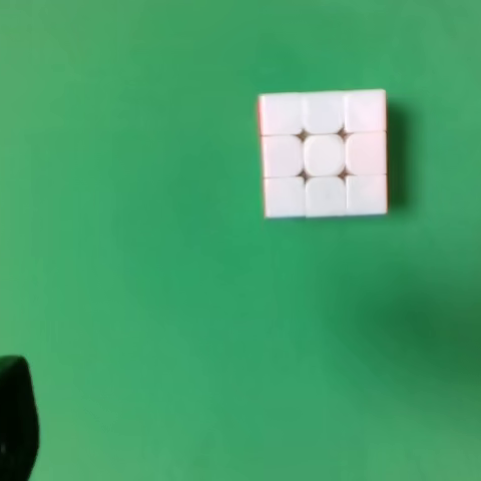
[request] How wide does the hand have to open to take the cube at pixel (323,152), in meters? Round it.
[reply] 0.06 m
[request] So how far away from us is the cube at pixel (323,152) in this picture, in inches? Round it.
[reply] 11 in
